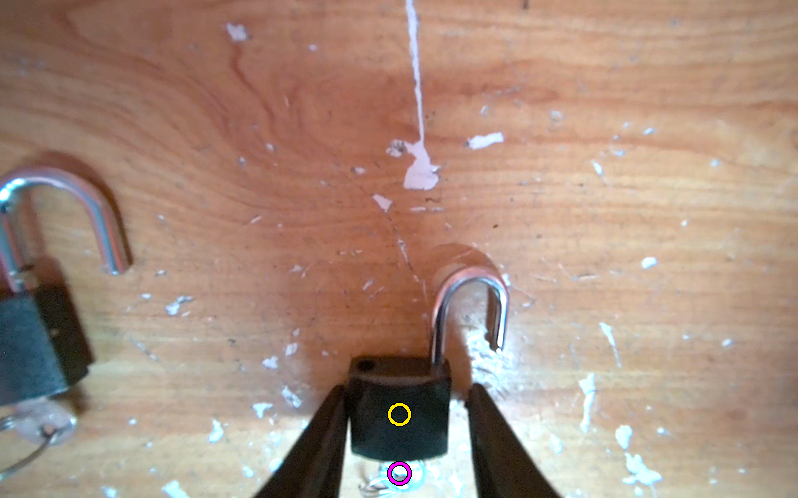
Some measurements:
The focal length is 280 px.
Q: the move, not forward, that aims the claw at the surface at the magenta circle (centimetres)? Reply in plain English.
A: Aligning the claw with the surface at the magenta circle in the end effector's frame takes 0.1 cm left and 3.4 cm down.
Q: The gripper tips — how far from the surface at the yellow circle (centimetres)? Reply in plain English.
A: The surface at the yellow circle lies roughly 0.9 cm from the fingertips.
